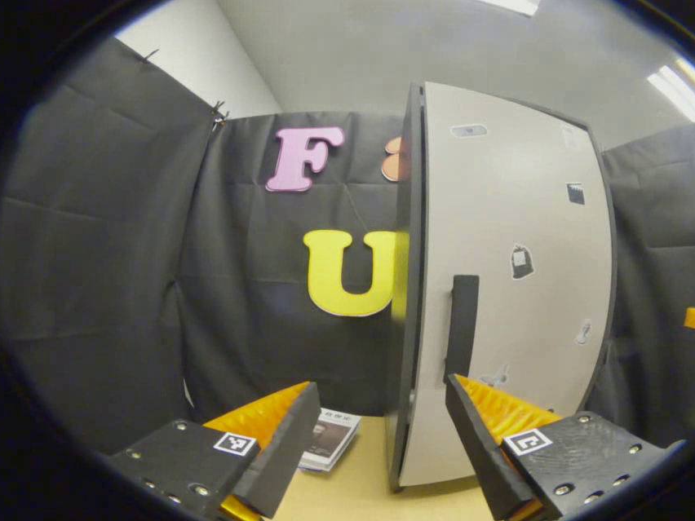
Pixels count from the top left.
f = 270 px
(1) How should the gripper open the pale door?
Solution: Grip the dark handle and pull gently.
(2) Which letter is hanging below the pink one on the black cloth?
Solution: The yellow letter U is below the pink letter F.
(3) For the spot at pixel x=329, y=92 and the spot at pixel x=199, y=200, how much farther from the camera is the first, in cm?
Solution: 105.9
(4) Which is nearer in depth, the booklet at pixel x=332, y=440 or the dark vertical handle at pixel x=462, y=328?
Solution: dark vertical handle
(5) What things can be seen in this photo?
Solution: There are colourful letters on black cloth, a pale door with stickers and a dark handle, a booklet or magazine, and two gripper fingers.
